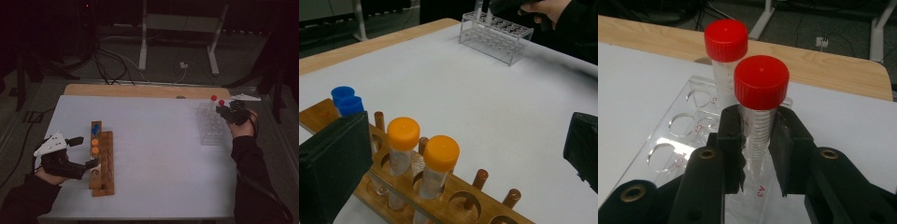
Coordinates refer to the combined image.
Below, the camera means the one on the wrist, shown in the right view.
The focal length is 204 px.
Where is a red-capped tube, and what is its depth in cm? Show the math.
Pixel: (761, 81)
Endpoints: (734, 82), (788, 82)
Size in pixels = 788 - 734 = 54 px
Physical size: about 1.7 cm
Depth = focal length * physical size / size in pixels = 204 * 1.7 / 54 = 6.4 cm
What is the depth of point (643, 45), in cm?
34.2
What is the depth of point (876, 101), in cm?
22.4
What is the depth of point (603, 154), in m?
0.199
